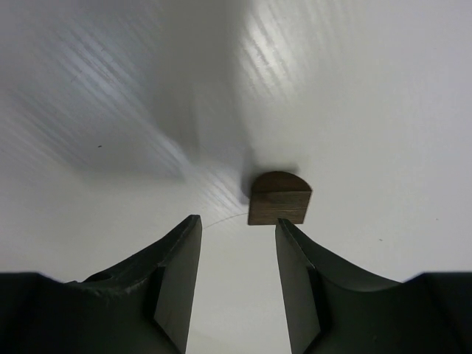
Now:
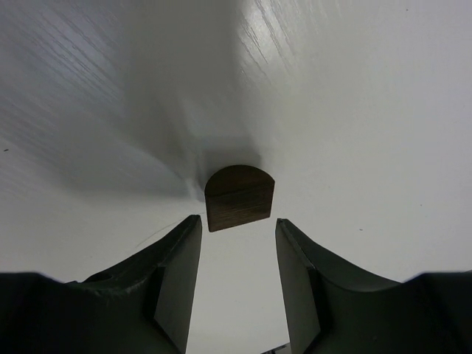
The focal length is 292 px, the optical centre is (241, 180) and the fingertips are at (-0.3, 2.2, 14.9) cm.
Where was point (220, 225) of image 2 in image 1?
[259, 220]
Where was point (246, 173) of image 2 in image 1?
[286, 178]
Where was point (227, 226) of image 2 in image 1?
[264, 222]
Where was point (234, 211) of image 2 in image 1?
[271, 210]
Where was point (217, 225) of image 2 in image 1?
[256, 220]
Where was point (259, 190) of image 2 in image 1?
[297, 195]
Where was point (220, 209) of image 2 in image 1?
[261, 205]
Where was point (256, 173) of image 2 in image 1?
[294, 180]
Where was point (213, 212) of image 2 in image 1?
[254, 208]
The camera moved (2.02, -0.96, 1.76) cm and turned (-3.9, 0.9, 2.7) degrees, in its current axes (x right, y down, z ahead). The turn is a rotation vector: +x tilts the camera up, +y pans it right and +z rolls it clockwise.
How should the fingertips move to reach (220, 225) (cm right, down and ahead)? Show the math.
In image 1: (259, 220)
Lens distortion: small
Corrected for the turn = (259, 220) rotated by (3.9, -0.9, -2.7) degrees = (256, 199)
Parallax in x = 256 − 220 = 36 px
Pixels from centre = 256 − 241 = 15 px
Depth = (focal length × move right − pixels from centre × move ahead) ÷ parallax = (292 × 2.02 − 15 × 1.76) ÷ 36 = (589.84 − 26.4) ÷ 36 = 563.44 ÷ 36 = 15.7 cm
Right of the camera = (x − centre x) × depth ÷ focal length = (220 − 241) × 15.7 ÷ 292 = -1.1 cm
Down from the camera = (y − centre y) × depth ÷ focal length = (225 − 180) × 15.7 ÷ 292 = 2.4 cm
Offset = (right, down, depth) − fingertips = (-1.1, 2.4, 15.7) − (-0.3, 2.2, 14.9) = (-0.8, 0.2, 0.8) cm
Between the fingers? yes
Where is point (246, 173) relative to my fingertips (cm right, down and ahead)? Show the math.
In image 1: (286, 178)
Lens distortion: small
Corrected for the turn = (286, 178) rotated by (3.9, -0.9, -2.7) degrees = (281, 156)
Parallax in x = 281 − 246 = 35 px
Pixels from centre = 281 − 241 = 40 px
Depth = (focal length × move right − pixels from centre × move ahead) ÷ parallax = (292 × 2.02 − 40 × 1.76) ÷ 35 = (589.84 − 70.4) ÷ 35 = 519.44 ÷ 35 = 14.8 cm
Right of the camera = (x − centre x) × depth ÷ focal length = (246 − 241) × 14.8 ÷ 292 = 0.3 cm
Down from the camera = (y − centre y) × depth ÷ focal length = (173 − 180) × 14.8 ÷ 292 = -0.4 cm
Offset = (right, down, depth) − fingertips = (0.3, -0.4, 14.8) − (-0.3, 2.2, 14.9) = (0.6, -2.6, -0.1) cm
Between the fingers? no
